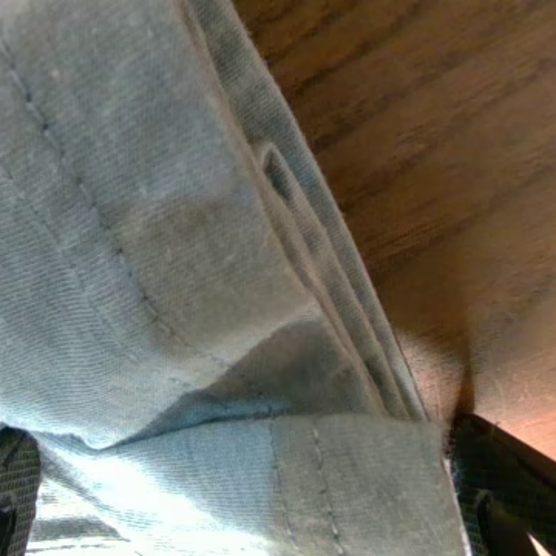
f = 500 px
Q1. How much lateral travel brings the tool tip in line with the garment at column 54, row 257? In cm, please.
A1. left 2.6

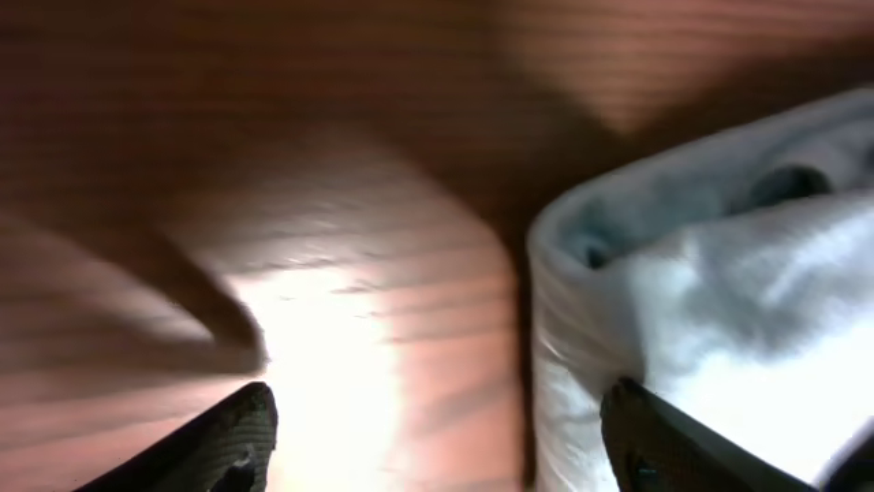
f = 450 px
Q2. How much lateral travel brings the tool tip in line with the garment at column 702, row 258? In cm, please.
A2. right 6.4

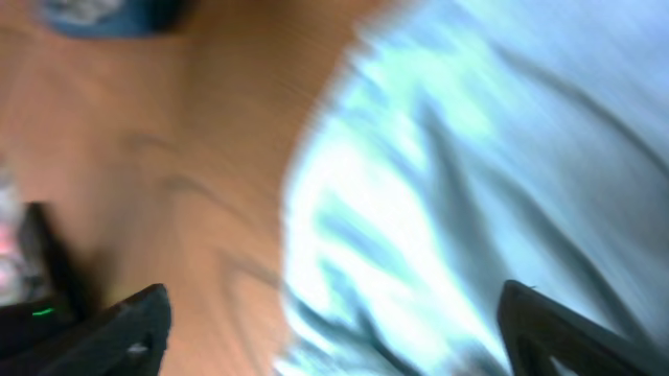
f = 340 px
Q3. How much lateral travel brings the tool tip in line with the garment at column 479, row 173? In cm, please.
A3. right 7.2

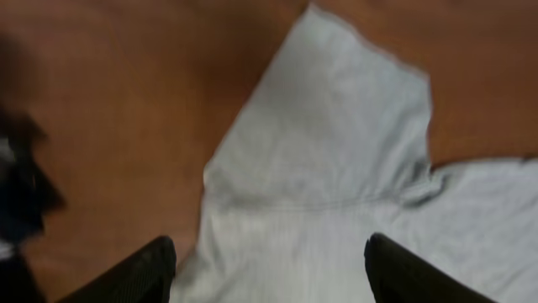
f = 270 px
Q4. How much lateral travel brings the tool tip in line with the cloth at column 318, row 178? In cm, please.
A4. right 4.6

